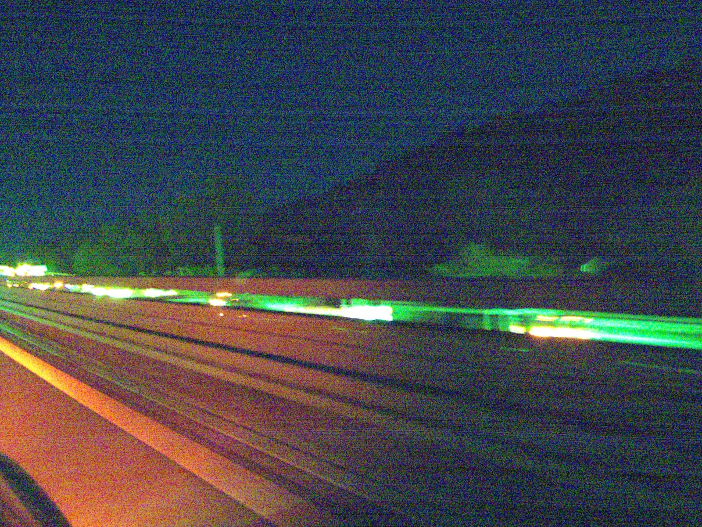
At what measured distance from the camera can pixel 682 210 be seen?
37646 mm

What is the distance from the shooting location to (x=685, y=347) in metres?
1.85

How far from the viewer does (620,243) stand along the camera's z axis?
70.7 metres

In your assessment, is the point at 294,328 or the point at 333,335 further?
the point at 294,328

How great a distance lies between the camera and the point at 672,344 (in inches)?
74.8

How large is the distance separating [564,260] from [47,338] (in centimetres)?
3736

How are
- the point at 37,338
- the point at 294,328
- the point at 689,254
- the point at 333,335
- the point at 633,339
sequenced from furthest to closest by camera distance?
the point at 689,254 → the point at 294,328 → the point at 333,335 → the point at 37,338 → the point at 633,339

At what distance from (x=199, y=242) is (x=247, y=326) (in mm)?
63377

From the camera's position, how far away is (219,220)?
253 feet

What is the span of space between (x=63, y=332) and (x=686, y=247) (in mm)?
41879

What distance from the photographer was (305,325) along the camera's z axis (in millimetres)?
22782

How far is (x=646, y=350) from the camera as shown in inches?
75.8

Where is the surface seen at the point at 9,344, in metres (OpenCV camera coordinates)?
(-7.30, 1.68, 9.67)

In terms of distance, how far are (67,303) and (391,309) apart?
7.39m

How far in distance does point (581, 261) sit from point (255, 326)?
64.0 meters

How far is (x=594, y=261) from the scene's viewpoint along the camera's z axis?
66.9 m

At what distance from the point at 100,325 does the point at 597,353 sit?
11.1 m

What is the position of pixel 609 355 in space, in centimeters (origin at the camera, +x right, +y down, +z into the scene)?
(121, 42, 201)

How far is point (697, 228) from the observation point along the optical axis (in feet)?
108

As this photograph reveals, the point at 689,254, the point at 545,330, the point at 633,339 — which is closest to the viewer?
the point at 633,339

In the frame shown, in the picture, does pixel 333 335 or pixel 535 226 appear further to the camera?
pixel 535 226

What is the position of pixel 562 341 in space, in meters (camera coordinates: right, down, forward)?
(1.05, 0.38, 2.14)

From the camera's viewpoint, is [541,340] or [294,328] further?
[294,328]
